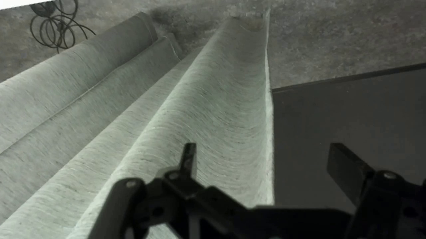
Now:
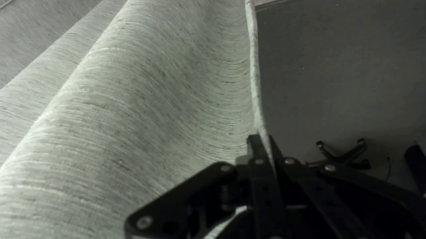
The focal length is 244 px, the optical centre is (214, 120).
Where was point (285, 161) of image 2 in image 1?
on the gripper
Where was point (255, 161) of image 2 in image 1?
on the gripper
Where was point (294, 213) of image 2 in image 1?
on the gripper
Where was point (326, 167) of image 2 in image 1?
on the gripper
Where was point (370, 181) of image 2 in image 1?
on the gripper
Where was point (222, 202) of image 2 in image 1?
on the gripper
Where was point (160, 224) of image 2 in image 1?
on the gripper
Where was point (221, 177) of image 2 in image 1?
on the gripper
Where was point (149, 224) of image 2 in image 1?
on the gripper
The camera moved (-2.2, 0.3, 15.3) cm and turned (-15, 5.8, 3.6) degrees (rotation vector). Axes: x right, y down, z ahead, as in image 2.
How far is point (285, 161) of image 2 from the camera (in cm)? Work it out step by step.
Match in image 1: it moves with the camera, so can't triangulate
Estimated depth ≈ 12.8 cm
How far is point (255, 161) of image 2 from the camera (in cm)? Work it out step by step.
Match in image 1: it moves with the camera, so can't triangulate
Estimated depth ≈ 12.7 cm
